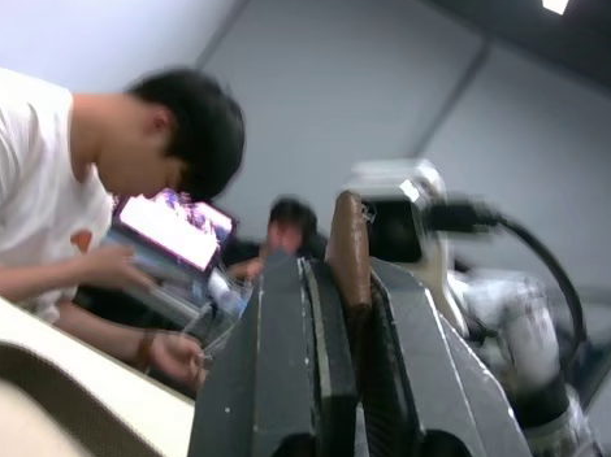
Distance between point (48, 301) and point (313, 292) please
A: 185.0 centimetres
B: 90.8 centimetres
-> B: 90.8 centimetres
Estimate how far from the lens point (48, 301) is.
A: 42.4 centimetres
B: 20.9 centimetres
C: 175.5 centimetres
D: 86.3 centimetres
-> D: 86.3 centimetres
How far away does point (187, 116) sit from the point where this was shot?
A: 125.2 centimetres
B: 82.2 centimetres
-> B: 82.2 centimetres
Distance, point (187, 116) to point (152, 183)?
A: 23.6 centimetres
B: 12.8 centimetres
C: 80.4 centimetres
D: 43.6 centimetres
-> B: 12.8 centimetres
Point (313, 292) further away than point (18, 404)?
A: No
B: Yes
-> A: No
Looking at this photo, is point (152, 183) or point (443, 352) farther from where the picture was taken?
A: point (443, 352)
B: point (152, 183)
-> B: point (152, 183)
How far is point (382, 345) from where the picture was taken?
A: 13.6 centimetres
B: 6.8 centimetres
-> B: 6.8 centimetres
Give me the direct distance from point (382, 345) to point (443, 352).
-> 0.8 centimetres
